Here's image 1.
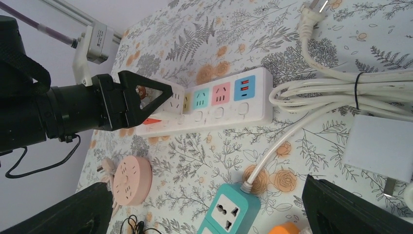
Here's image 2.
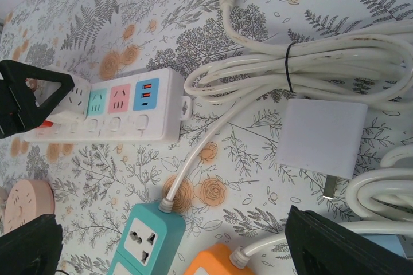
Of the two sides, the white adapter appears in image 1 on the right.
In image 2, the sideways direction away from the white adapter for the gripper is left.
